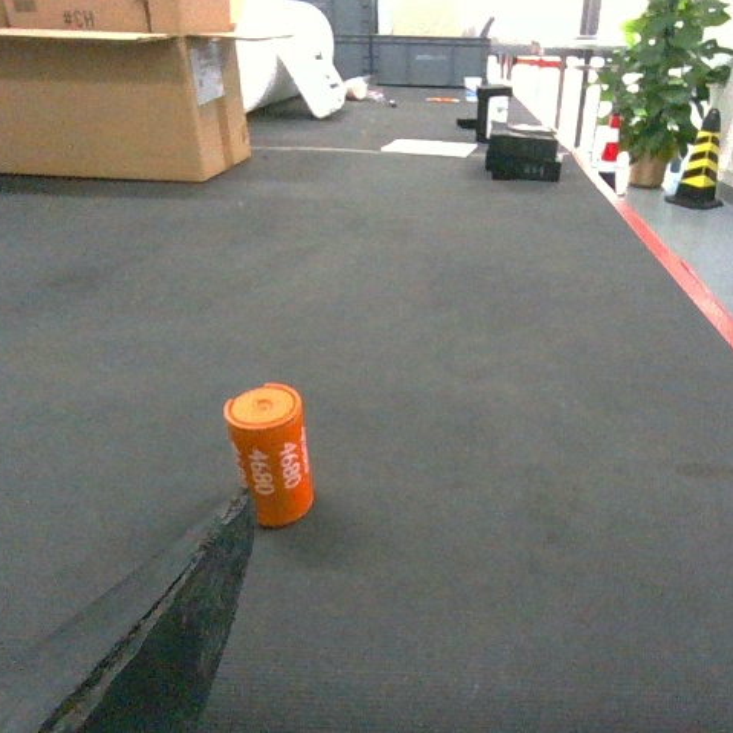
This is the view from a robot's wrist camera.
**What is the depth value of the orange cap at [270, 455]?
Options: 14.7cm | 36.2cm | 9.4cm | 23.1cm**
36.2cm

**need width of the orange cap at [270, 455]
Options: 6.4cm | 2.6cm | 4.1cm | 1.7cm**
4.1cm

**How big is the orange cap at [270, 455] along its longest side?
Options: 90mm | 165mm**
90mm

